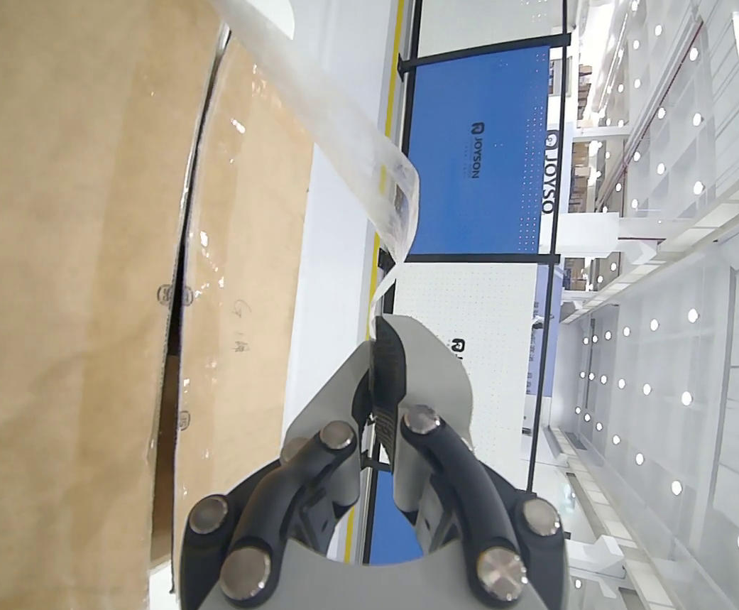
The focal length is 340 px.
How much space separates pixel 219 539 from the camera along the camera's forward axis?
0.061m

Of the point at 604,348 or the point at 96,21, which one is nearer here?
the point at 96,21

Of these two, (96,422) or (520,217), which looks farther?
(520,217)

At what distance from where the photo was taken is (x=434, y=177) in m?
2.515

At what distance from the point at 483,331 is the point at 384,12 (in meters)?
2.272

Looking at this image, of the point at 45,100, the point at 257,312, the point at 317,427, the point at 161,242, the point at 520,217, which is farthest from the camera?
the point at 520,217

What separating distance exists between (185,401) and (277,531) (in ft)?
0.464

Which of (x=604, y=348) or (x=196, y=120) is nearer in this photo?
(x=196, y=120)

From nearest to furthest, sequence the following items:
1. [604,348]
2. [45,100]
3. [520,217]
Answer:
[45,100] < [520,217] < [604,348]

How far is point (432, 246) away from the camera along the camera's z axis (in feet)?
8.108

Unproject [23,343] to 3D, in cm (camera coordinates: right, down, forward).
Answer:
(-12.2, 1.4, 12.0)

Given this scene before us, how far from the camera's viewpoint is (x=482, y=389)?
2.237 meters

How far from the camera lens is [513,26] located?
7.714 ft

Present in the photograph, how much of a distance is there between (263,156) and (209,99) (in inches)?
1.94

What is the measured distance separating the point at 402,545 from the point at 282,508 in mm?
2790

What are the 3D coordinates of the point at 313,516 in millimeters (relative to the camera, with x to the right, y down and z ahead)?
(-12, 45, 70)

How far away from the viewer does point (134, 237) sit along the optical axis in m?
0.152

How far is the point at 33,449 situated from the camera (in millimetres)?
120

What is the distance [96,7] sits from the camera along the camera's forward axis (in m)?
0.133

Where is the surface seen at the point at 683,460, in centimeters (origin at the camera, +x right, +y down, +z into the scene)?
(390.1, 195.0, 379.2)

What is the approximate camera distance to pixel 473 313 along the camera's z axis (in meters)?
2.304

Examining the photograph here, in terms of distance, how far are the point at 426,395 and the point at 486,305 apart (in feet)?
7.603

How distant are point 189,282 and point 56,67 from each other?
0.097m
